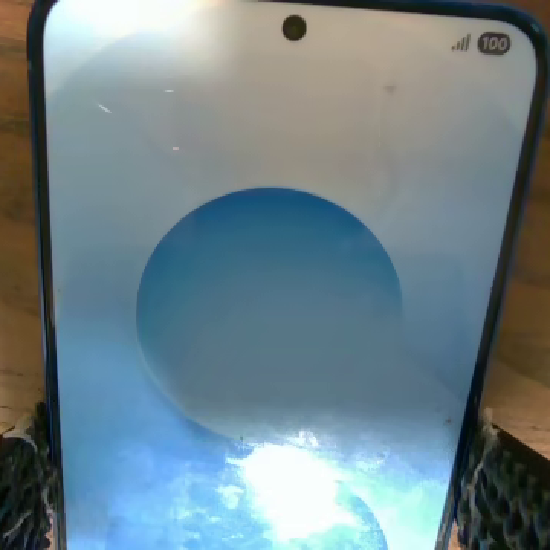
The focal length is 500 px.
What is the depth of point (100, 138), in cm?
6.9
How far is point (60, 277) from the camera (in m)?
0.076
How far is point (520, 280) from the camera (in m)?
0.089
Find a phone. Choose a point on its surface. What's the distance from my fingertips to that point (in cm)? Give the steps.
Where the fingertips would meet: at (257, 451), depth: about 9.5 cm
Phone: at (286, 142), depth: about 7.0 cm
Forward = object depth - fingertip depth = 7.0 - 9.5 = -2.5 cm
Right of the fingertips: about 0.4 cm
Down from the fingertips: about -5.2 cm
Straight-line distance = sqrt(forward^2 + right^2 + down^2) = sqrt((-2.5)^2 + 0.4^2 + (-5.2)^2) = 5.8 cm
